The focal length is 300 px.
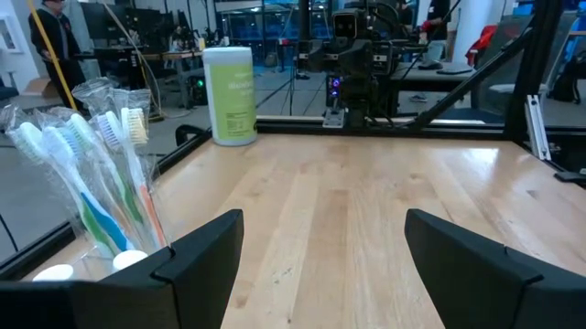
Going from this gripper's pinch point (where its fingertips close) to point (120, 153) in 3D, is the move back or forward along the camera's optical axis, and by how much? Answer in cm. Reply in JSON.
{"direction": "forward", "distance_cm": 14.5}

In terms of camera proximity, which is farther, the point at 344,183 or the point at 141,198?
the point at 344,183

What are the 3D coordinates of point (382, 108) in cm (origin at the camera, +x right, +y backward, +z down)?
(22.1, -75.3, -15.0)

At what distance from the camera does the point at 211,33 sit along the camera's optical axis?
5067 mm

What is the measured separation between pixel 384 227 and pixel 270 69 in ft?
17.957

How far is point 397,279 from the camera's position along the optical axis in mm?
307

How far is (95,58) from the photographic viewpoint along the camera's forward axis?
3849 millimetres

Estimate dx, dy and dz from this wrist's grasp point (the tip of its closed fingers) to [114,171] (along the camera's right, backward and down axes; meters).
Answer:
(-0.166, -0.144, -0.016)

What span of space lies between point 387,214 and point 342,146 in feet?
0.905

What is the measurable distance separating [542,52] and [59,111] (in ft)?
2.623

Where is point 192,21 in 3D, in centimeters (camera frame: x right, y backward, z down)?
(-170.9, -490.5, -243.3)

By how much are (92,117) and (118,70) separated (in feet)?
15.550

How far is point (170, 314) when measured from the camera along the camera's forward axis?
0.194 feet

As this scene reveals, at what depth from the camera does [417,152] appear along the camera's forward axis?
2.061 feet

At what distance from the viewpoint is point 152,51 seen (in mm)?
4289

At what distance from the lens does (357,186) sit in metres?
0.494

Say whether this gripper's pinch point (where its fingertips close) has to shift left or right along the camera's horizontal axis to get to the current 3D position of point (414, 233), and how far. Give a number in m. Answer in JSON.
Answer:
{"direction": "right", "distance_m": 0.030}

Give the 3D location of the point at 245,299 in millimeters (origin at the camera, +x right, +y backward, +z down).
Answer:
(-48, -288, 129)

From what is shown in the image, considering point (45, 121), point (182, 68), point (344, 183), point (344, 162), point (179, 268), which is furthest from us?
point (182, 68)

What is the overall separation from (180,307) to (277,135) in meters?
0.695

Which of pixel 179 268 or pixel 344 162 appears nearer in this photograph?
pixel 179 268

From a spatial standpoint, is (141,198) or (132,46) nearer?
(141,198)

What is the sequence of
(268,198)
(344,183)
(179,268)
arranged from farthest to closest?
(344,183), (268,198), (179,268)

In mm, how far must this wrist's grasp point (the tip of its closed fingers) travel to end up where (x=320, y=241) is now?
270

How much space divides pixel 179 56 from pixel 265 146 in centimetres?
446.4

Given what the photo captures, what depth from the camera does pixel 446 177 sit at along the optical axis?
1.697ft

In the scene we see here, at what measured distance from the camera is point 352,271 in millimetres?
319
